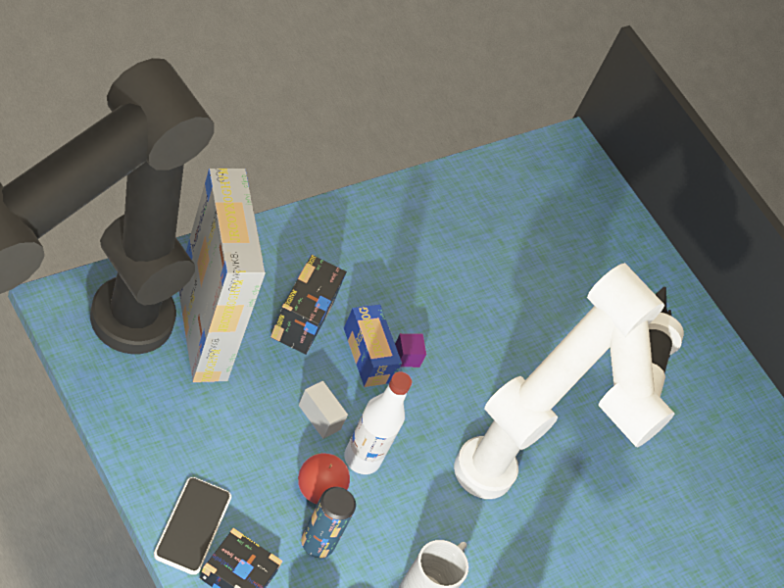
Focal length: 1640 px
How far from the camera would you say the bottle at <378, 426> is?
2.43 m
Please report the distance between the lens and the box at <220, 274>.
2.35 m
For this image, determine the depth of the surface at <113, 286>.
2.57 m
